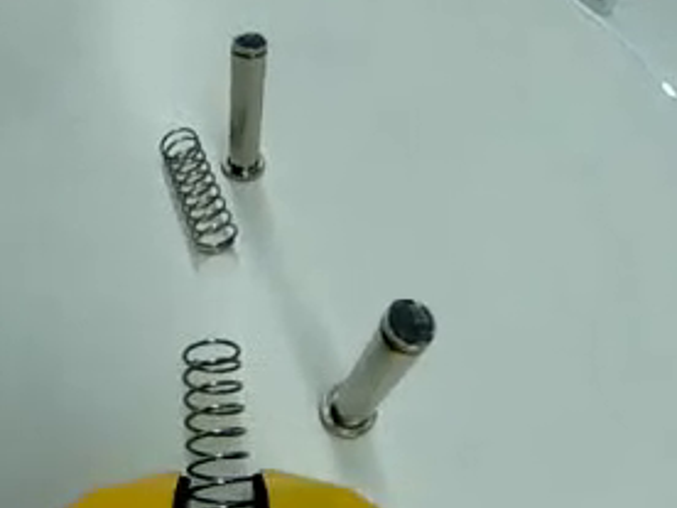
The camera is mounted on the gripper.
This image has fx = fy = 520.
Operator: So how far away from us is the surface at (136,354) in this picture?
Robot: The camera is 14.7 centimetres from the surface at (136,354).
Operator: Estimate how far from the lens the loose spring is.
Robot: I'd say 18.2 centimetres.
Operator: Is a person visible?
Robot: no
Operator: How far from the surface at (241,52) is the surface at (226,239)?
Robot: Estimated: 6.3 centimetres.
